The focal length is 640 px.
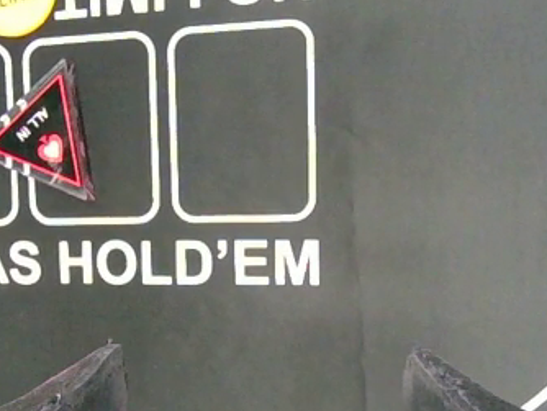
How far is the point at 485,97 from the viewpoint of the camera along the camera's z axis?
298 mm

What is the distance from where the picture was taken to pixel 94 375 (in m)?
0.12

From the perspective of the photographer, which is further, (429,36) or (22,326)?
(22,326)

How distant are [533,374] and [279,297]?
0.12m

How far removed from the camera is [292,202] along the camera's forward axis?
313mm

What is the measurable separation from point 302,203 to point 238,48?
0.08m

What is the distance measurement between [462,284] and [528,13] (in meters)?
0.12

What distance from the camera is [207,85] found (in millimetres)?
321

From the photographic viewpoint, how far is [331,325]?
309 millimetres

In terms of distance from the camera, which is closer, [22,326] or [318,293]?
[318,293]

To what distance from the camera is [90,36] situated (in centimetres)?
33.2

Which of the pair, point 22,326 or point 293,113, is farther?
point 22,326

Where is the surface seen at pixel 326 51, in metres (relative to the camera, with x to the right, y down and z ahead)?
(0.025, -0.071, 0.311)

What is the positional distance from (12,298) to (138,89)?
0.13 metres

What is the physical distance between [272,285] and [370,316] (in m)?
0.05

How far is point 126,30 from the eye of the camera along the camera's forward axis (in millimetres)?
329

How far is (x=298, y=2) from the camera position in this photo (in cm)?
31.3

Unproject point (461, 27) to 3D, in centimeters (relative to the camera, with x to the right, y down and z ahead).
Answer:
(8.5, -8.0, 30.0)

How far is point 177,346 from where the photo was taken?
32.3 centimetres

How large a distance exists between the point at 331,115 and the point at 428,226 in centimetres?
6.9

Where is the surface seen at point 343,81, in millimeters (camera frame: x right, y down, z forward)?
(33, -58, 309)
